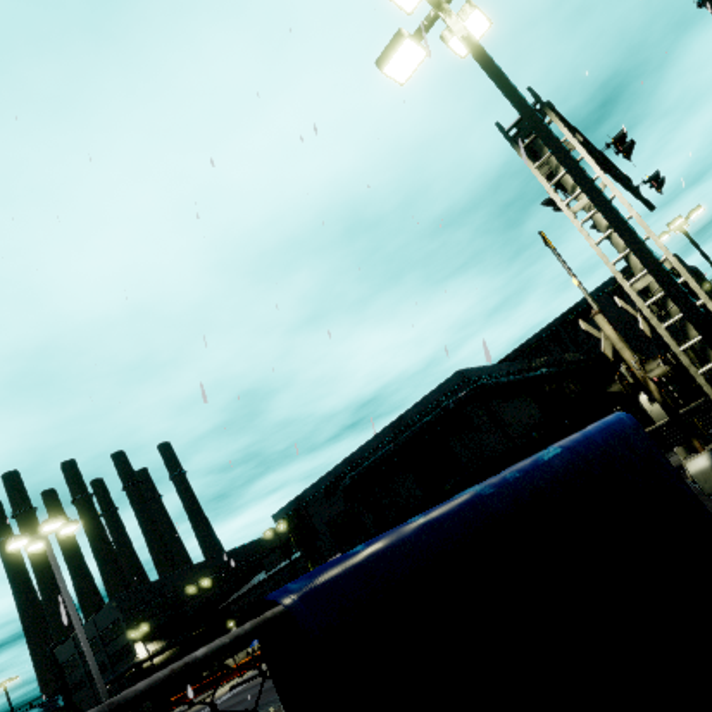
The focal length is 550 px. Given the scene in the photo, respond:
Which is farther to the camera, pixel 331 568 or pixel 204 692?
pixel 204 692

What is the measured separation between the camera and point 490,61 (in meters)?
8.71

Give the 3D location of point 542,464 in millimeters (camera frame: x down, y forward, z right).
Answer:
(579, 2846, 963)

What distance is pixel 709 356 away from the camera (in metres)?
9.53

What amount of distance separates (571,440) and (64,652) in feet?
308

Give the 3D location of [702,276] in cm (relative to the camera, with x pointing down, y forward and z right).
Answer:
(-1029, 7828, 4734)

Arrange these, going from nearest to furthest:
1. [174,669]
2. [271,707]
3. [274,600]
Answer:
1. [174,669]
2. [274,600]
3. [271,707]

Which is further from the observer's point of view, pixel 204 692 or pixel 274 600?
pixel 204 692

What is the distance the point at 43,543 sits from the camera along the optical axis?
1938 centimetres

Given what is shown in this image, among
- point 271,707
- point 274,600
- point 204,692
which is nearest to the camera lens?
point 274,600

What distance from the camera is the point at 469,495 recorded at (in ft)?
7.45

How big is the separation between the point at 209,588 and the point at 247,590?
42.1 ft

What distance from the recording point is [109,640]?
66870 millimetres

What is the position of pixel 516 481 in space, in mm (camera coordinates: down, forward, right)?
(600, 2545, 744)

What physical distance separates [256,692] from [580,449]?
37254 millimetres

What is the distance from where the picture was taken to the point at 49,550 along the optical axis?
19.2m

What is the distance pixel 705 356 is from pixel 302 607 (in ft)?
33.6

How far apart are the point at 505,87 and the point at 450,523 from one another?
8.17 m

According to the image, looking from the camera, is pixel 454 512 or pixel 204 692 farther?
pixel 204 692

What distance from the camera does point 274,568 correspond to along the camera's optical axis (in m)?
65.5

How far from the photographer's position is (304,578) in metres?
1.51

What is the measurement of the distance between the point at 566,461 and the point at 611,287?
201 feet

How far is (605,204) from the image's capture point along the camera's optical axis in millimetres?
7781
